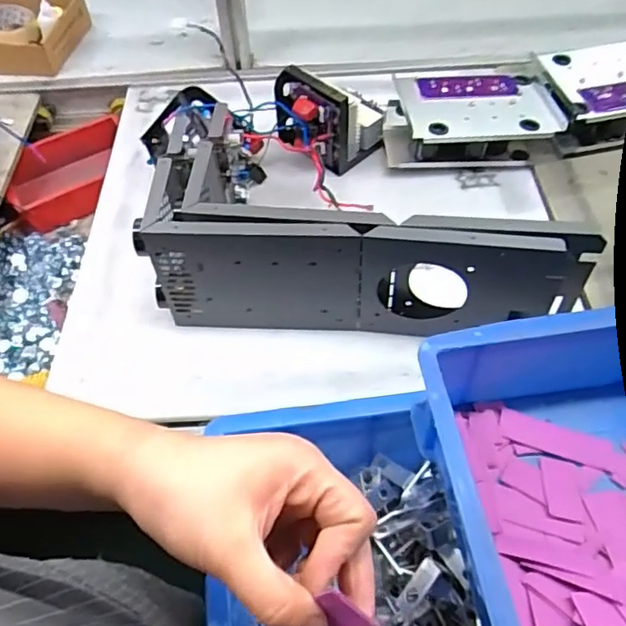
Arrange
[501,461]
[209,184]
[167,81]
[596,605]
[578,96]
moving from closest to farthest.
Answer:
[596,605]
[501,461]
[209,184]
[578,96]
[167,81]

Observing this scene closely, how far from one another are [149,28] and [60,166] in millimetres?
304

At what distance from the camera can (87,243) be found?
31.85 inches

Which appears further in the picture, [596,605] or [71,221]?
[71,221]

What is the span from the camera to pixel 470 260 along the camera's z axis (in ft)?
1.746

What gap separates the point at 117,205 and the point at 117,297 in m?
0.183

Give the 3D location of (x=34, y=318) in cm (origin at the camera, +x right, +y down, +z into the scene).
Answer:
(-35.5, 0.7, 74.3)

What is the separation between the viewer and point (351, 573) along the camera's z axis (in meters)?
0.246

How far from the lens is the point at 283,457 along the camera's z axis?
0.819 ft

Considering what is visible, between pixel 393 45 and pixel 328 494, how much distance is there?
0.909 metres

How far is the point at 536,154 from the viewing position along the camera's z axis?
0.803 meters

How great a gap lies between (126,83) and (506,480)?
0.850m

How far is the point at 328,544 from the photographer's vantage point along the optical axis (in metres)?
0.241

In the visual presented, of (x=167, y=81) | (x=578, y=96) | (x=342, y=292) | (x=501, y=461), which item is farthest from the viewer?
(x=167, y=81)

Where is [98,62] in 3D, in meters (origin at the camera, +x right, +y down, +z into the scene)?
(-0.349, -0.409, 0.948)

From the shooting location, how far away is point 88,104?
0.940 meters

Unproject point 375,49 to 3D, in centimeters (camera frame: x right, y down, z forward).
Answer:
(10.4, -44.0, 97.2)

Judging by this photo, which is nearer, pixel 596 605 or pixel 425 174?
pixel 596 605

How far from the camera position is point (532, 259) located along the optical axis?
0.521 metres

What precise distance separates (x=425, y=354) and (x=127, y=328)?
42.2cm

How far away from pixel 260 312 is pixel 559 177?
45.0 centimetres

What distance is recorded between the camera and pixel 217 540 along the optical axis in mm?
230

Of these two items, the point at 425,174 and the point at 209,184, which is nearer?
the point at 209,184
